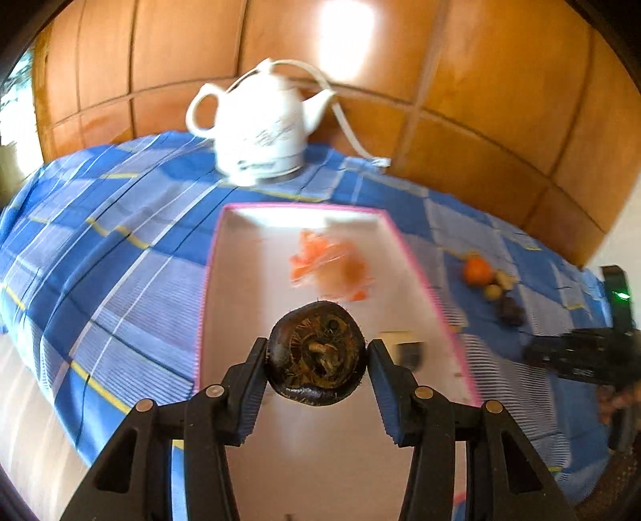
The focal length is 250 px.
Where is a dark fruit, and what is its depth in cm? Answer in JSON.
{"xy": [317, 353], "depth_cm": 10.3}
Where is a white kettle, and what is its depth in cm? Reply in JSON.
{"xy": [261, 131], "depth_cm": 28.7}
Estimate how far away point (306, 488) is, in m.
0.112
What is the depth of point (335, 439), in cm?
13.9
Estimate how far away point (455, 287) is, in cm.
26.9
